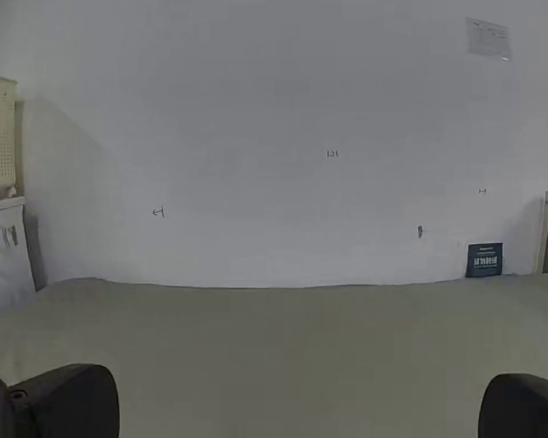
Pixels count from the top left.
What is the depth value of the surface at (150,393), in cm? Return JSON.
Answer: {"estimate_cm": 53.4}
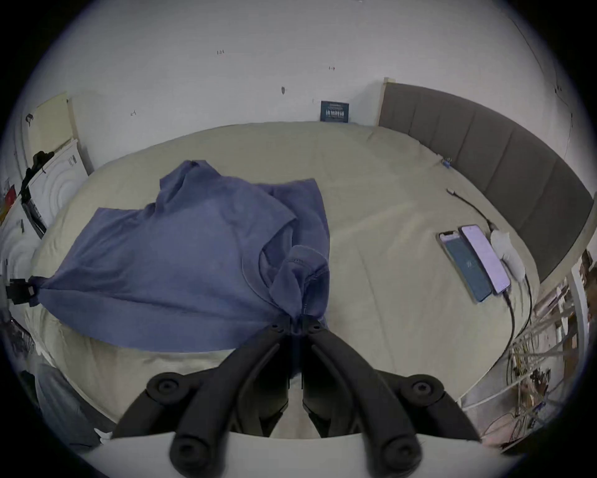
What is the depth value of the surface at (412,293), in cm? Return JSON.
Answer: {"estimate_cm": 18.8}
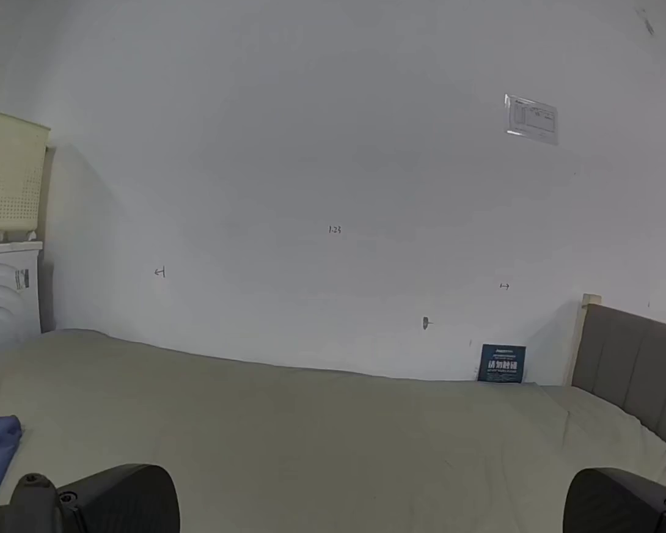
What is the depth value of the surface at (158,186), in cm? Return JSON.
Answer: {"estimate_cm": 121.2}
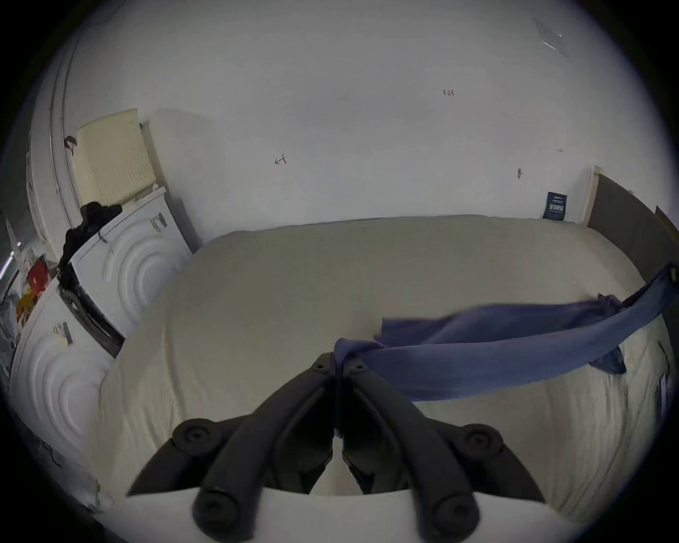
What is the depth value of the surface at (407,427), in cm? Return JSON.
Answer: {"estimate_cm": 5.1}
